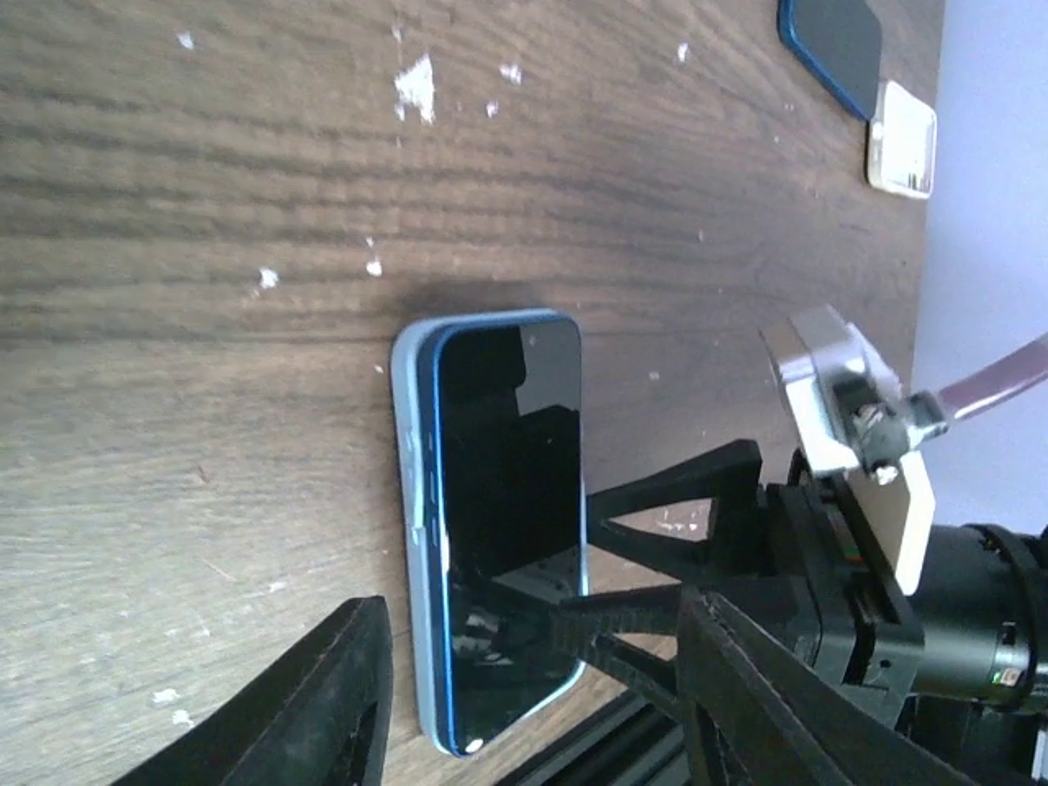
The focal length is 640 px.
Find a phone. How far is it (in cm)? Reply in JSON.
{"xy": [485, 383], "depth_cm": 20.3}
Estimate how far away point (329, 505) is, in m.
0.190
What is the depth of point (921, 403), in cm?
16.8
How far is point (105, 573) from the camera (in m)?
0.149
